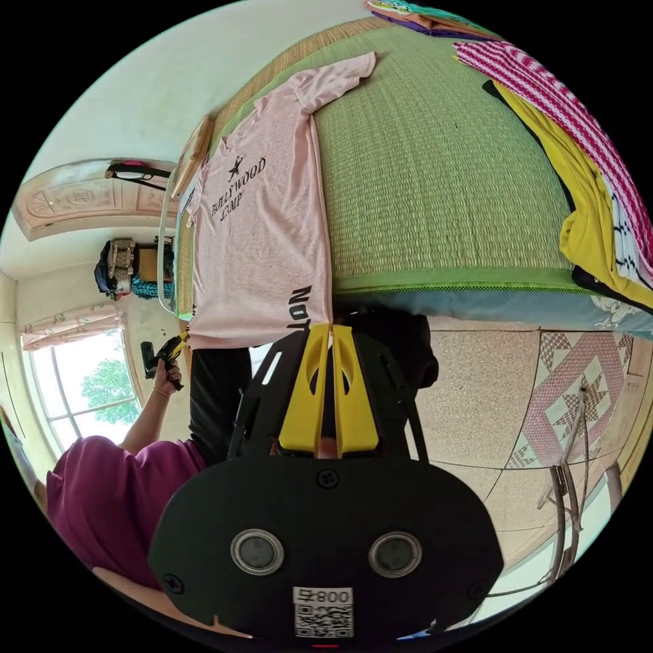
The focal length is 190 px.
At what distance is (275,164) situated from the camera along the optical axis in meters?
0.25

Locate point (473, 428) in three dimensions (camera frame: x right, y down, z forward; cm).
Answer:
(55.3, 37.1, 53.9)

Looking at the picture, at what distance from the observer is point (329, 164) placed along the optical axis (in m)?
0.20

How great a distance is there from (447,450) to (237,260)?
0.97 m

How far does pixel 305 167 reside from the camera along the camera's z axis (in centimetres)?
21.7

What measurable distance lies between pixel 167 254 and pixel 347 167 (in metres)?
2.28

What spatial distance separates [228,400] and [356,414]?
0.43 metres

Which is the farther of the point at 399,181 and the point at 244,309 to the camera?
the point at 244,309

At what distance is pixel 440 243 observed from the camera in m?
0.14

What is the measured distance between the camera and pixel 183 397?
2181mm

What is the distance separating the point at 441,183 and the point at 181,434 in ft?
11.20

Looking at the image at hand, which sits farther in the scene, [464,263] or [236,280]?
[236,280]

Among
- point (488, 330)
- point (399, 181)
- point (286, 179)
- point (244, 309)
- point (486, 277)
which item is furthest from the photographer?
point (488, 330)

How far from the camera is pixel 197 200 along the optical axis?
1.603ft

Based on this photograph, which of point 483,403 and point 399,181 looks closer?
point 399,181

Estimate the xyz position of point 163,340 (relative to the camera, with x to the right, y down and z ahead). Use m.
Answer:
(-2.283, 0.136, 2.037)

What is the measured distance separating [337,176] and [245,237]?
212 mm

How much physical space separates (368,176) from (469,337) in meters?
0.60

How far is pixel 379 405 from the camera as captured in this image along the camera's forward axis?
7.0 centimetres

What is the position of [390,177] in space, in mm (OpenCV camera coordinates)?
(64, -159, 153)

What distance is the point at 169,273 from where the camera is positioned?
1.59 meters

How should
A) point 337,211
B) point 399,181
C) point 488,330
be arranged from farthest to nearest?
point 488,330
point 337,211
point 399,181

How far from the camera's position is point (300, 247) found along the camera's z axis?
0.23m
